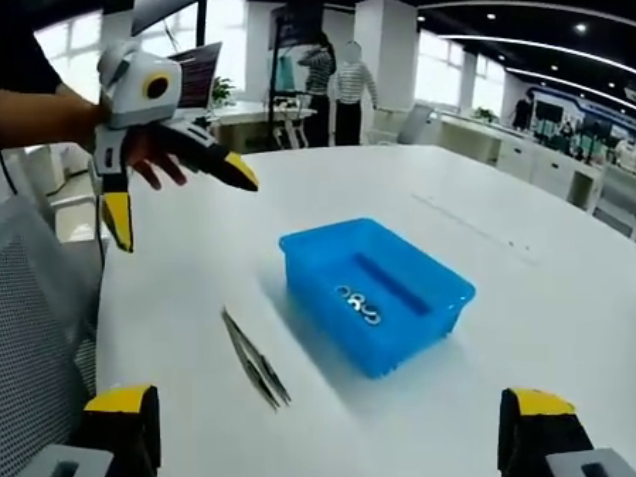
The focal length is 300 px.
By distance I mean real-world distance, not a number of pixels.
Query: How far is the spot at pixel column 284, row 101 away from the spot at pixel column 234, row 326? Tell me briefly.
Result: I'd say 228.8cm.
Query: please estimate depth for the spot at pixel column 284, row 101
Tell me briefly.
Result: Around 221.4cm.
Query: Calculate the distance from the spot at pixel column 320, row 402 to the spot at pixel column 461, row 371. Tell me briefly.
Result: roughly 12.6cm
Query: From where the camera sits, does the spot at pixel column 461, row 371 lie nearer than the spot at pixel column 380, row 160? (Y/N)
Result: Y
